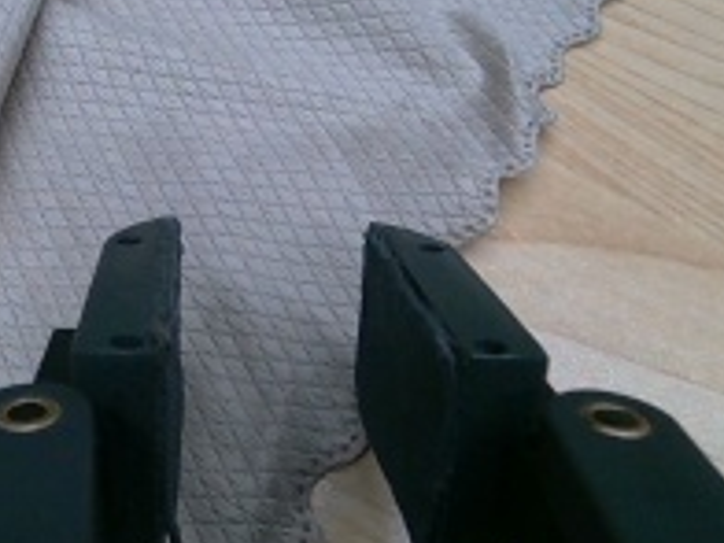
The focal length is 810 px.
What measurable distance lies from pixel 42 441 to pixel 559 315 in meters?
0.083

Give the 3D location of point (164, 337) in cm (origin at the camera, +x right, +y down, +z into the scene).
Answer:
(-1.8, 0.6, 7.1)

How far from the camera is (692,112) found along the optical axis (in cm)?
15.2

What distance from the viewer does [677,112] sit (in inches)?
5.95

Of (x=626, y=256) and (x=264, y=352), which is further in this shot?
(x=626, y=256)

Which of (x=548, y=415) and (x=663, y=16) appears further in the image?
(x=663, y=16)

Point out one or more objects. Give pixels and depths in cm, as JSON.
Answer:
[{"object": "cloth", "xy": [256, 27], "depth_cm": 14.4}]

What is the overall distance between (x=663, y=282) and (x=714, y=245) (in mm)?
13

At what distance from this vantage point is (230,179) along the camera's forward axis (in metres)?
0.126

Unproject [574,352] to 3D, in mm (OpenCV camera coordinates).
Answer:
(29, 12, 122)

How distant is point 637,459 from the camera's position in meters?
0.067

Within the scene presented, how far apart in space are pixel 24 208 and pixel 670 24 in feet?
0.406

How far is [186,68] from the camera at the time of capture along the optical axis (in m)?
0.136

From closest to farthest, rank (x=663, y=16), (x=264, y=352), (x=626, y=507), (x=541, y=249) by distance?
1. (x=626, y=507)
2. (x=264, y=352)
3. (x=541, y=249)
4. (x=663, y=16)

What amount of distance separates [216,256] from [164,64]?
0.130ft

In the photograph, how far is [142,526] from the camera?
0.230 feet

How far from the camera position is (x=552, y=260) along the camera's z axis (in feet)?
0.425

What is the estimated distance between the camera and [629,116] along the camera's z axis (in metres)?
0.149
